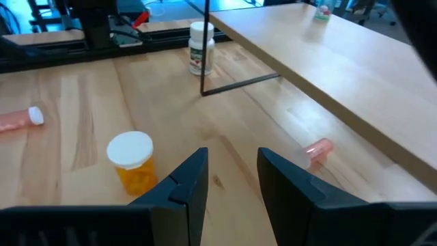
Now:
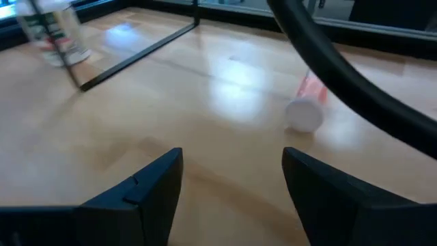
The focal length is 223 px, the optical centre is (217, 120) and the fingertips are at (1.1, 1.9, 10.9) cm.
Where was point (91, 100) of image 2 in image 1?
[204, 103]
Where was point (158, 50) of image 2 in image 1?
[250, 84]
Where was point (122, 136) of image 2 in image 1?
[214, 129]
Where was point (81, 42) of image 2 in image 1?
[210, 64]
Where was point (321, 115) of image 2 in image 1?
[309, 164]
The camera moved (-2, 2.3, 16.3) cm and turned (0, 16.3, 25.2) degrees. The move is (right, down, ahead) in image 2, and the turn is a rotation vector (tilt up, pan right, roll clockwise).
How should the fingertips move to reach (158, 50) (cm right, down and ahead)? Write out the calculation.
Same point in image 1: (250, 84)
Lens distortion: small
Without the rotation = (250, 84) rotated by (0, -16.3, -25.2) degrees = (169, 87)
Shift in y = 87 - 50 = 37 px
Pixels from centre = 87 - 120 = -33 px
Depth = (focal length × move down - pixels from centre × move ahead) / shift = (223 × 2.3 - (-33) × 16.3) / 37 = (512.9 - (-537.9)) / 37 = 1050.8 / 37 = 28.4 cm
Right of the camera = (x - centre x) × depth / focal length = (158 - 217) × 28.4 / 223 = -7.5 cm
Down from the camera = (y - centre y) × depth / focal length = (50 - 120) × 28.4 / 223 = -8.9 cm
Offset = (right, down, depth) - fingertips = (-7.5, -8.9, 28.4) - (1.1, 1.9, 10.9) = (-8.6, -10.8, 17.5) cm
Between the fingers? no
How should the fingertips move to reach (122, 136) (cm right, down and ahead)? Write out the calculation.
Same point in image 1: (214, 129)
Lens distortion: small
Without the rotation = (214, 129) rotated by (0, -16.3, -25.2) degrees = (155, 144)
Shift in x = 155 - 122 = 33 px
Pixels from centre = 155 - 217 = -62 px
Depth = (focal length × move right - pixels from centre × move ahead) / shift = (223 × (-2) - (-62) × 16.3) / 33 = (-446 - (-1010.6)) / 33 = 564.6 / 33 = 17.1 cm
Right of the camera = (x - centre x) × depth / focal length = (122 - 217) × 17.1 / 223 = -7.3 cm
Down from the camera = (y - centre y) × depth / focal length = (136 - 120) × 17.1 / 223 = 1.2 cm
Offset = (right, down, depth) - fingertips = (-7.3, 1.2, 17.1) - (1.1, 1.9, 10.9) = (-8.4, -0.7, 6.2) cm
Between the fingers? no
